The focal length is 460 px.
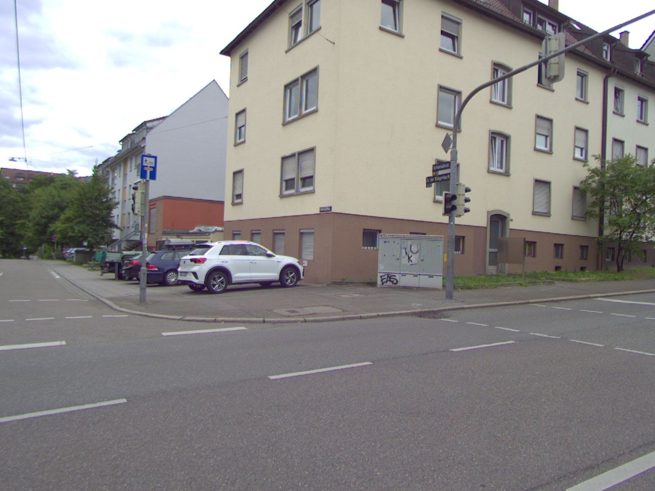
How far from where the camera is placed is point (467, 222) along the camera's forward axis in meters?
20.0

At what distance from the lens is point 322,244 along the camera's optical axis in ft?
53.1

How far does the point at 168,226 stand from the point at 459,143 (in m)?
23.3

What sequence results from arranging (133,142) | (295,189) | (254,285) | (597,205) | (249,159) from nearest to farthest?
1. (254,285)
2. (295,189)
3. (249,159)
4. (597,205)
5. (133,142)

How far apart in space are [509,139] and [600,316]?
42.5ft

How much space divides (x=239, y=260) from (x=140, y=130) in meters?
35.6

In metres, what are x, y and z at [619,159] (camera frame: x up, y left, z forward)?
(3.98, -14.00, 23.23)

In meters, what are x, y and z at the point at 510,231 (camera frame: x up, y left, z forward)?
(0.60, -8.28, 21.65)

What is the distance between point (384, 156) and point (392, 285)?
16.6ft

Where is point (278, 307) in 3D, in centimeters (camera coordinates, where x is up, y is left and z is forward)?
(-131, 110, 1015)

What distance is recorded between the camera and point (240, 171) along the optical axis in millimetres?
22169

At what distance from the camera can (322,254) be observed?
1618cm

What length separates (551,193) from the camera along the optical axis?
23.4 m

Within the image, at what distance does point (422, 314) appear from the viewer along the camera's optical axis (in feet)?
35.7

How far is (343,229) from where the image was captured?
16291 mm

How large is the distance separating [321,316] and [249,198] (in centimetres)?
1284

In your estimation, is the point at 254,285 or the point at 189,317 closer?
the point at 189,317

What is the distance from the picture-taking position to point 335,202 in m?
16.1

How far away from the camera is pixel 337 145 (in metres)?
16.0

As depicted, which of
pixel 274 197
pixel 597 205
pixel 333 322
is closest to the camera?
pixel 333 322

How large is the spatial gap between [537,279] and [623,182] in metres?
9.26

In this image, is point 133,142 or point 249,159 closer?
point 249,159
